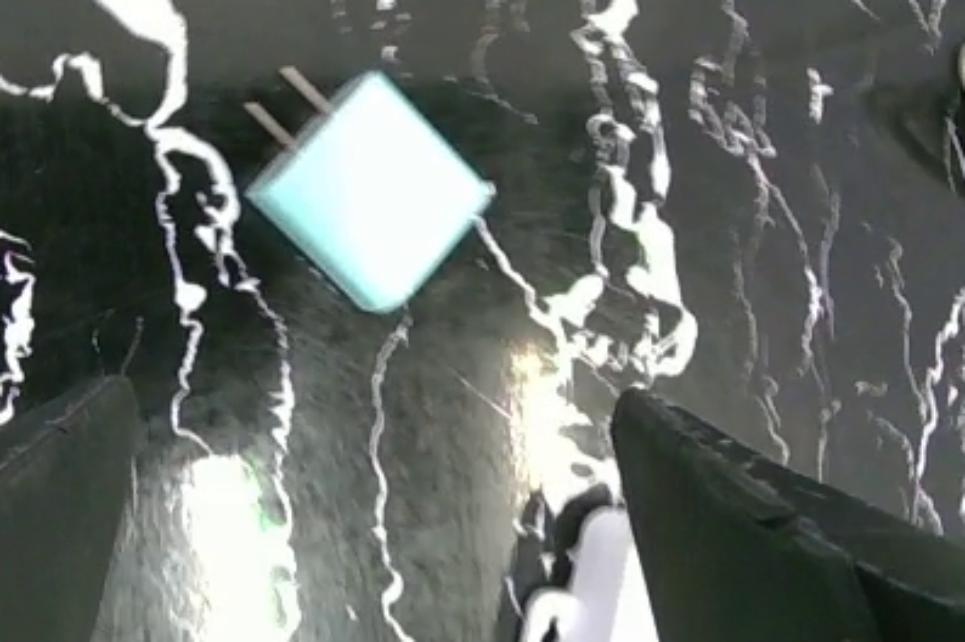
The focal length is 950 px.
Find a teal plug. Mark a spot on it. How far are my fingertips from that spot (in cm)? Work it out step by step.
Where the fingertips would meet: at (375, 412), depth ≈ 14.9 cm
Teal plug: at (368, 188), depth ≈ 22.3 cm
Ahead = object depth − fingertip depth = 22.3 − 14.9 = 7.4 cm
Right of the fingertips ≈ -0.3 cm
Down from the fingertips ≈ -4.3 cm
Total distance = √(ahead² + right² + down²) = √(7.4² + (-0.3)² + (-4.3)²) = 8.6 cm
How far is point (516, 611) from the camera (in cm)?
27.4
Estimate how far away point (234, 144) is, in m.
0.238
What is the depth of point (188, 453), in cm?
23.7
